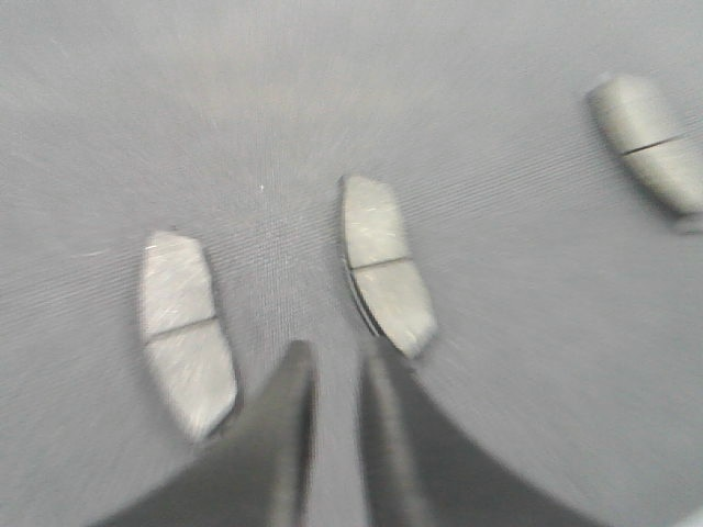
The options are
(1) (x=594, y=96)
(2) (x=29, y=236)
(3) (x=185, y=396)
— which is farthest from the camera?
(1) (x=594, y=96)

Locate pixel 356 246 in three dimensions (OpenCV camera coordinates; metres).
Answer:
(0.010, 0.004, 0.292)

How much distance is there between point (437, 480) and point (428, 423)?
15mm

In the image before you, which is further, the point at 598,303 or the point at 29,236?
the point at 598,303

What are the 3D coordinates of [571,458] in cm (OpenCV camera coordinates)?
(11.5, 10.8, 26.9)

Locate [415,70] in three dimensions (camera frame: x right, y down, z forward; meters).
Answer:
(0.053, -0.116, 0.372)

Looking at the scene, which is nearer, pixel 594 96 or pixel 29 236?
pixel 29 236

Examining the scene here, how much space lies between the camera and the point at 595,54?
0.398 meters

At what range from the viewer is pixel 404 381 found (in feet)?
0.312

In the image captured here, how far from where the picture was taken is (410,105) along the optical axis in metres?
0.357

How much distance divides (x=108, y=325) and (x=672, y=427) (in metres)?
0.291

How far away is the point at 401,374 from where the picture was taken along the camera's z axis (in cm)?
9.8

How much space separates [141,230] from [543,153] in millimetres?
250

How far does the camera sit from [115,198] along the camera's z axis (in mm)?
302

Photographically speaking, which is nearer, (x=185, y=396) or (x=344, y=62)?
(x=185, y=396)

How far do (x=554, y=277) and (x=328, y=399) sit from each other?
14.7 cm

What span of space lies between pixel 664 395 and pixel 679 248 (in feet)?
0.309

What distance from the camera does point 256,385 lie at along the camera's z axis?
10.52 inches

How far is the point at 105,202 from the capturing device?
0.300 metres

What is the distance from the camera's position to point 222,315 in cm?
27.9

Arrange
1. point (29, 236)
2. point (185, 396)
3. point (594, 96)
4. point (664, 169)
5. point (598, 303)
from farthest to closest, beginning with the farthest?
1. point (594, 96)
2. point (664, 169)
3. point (598, 303)
4. point (29, 236)
5. point (185, 396)

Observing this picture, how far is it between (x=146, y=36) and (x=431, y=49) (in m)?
0.192

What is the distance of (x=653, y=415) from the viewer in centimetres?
28.3
